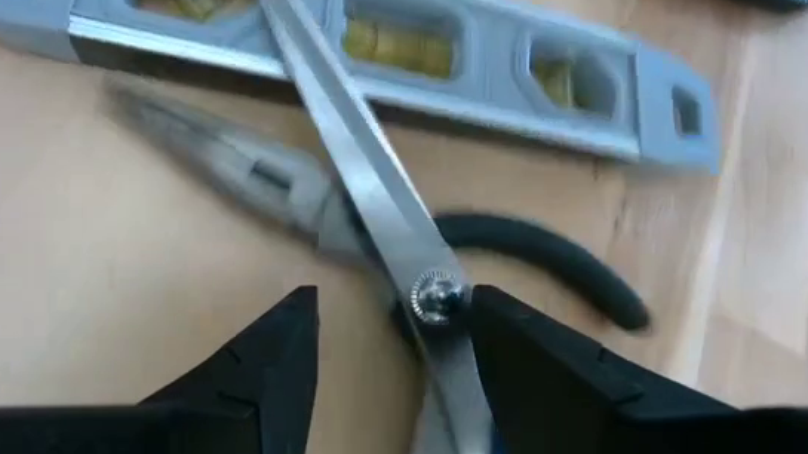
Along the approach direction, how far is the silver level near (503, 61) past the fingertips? Estimated 4.8 cm.
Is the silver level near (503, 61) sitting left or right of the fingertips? right
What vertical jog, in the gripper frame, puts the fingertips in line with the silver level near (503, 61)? For the arm to point straight at the silver level near (503, 61), its up/down shift in the end effector's frame is 5.4 cm up.
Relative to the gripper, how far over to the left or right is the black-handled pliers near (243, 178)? 3.7 cm left to line up with the black-handled pliers near (243, 178).
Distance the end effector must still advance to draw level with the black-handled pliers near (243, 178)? 1.5 cm ahead.
